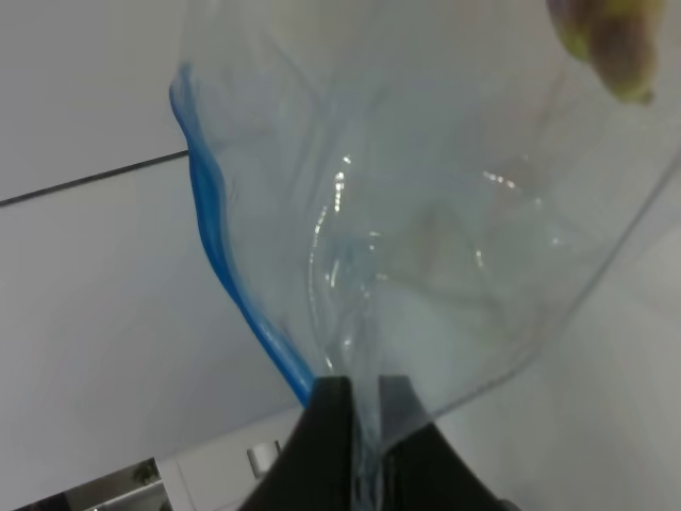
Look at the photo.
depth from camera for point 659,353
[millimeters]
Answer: 283 mm
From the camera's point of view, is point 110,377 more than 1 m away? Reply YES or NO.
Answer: NO
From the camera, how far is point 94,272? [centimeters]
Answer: 66.5 cm
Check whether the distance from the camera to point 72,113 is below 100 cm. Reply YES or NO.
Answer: YES
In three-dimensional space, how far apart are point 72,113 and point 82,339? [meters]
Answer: 0.244 m
